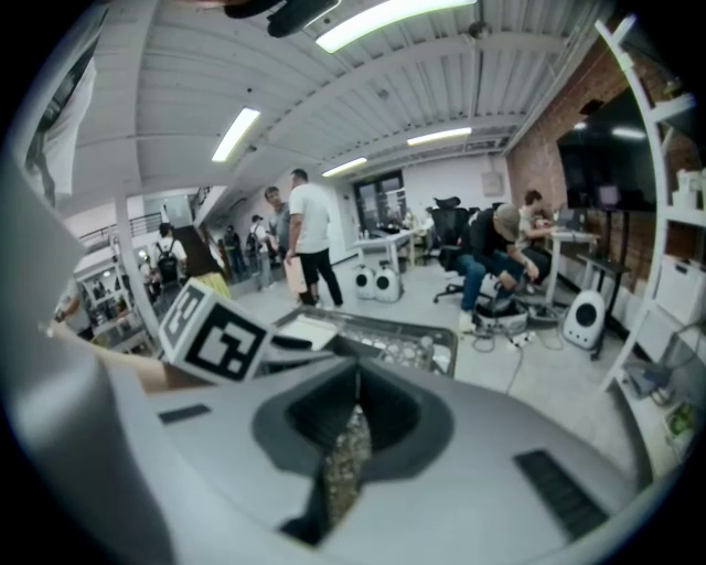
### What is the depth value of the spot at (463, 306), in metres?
Approximately 1.31 m

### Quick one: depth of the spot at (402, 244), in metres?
Approximately 3.70 m

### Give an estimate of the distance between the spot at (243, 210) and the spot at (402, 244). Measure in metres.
Approximately 5.35 m

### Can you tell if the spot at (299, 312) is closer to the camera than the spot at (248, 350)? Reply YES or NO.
NO

